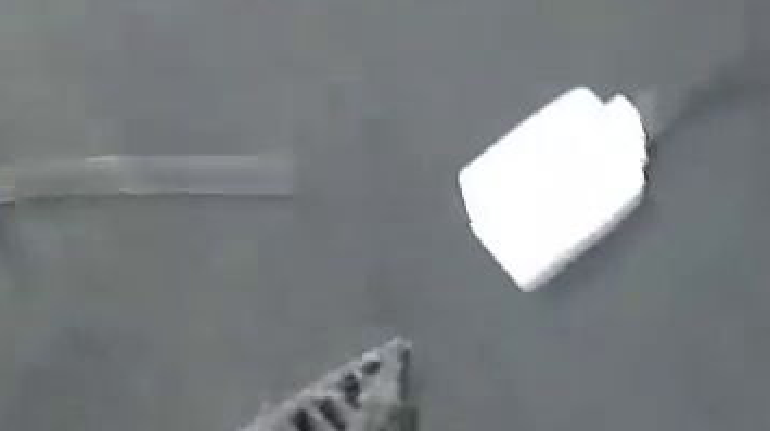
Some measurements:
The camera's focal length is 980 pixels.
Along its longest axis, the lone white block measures 61mm.
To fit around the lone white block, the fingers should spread 42mm.
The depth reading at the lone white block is 290mm.
